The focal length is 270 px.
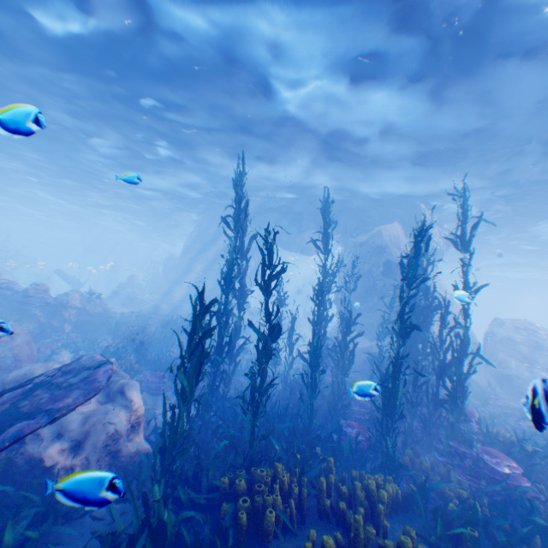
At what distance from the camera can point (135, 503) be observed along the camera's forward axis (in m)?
3.93

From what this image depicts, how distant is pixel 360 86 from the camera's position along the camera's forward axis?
403 inches

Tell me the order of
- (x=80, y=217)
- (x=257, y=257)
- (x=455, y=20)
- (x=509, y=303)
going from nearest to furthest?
(x=455, y=20)
(x=257, y=257)
(x=80, y=217)
(x=509, y=303)

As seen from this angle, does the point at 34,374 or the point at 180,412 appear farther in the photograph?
the point at 34,374

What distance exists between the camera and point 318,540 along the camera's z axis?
173 inches

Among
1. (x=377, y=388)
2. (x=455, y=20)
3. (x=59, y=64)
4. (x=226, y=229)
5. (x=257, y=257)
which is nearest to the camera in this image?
(x=377, y=388)

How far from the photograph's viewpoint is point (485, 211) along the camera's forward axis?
19.1 metres

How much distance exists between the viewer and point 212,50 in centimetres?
968

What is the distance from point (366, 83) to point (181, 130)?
31.8 ft

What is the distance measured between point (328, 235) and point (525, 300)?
7138cm

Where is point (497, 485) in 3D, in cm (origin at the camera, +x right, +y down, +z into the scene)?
(475, 451, 583)

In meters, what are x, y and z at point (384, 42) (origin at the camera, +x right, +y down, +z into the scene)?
(3.41, -7.18, 8.49)

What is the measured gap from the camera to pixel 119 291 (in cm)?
2797

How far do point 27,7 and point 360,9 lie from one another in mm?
10757

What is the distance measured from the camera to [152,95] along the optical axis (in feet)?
40.7

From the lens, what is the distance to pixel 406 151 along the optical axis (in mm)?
13719

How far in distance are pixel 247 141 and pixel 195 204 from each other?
13.6 metres

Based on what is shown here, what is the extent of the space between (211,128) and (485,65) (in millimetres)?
11455

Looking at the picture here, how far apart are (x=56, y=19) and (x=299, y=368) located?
63.3ft

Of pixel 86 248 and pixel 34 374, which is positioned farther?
pixel 86 248

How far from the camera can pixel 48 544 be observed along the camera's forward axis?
4.32 m

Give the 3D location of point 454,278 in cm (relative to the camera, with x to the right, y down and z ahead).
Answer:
(3030, 79, 4606)

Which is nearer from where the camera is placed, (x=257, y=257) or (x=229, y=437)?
(x=229, y=437)
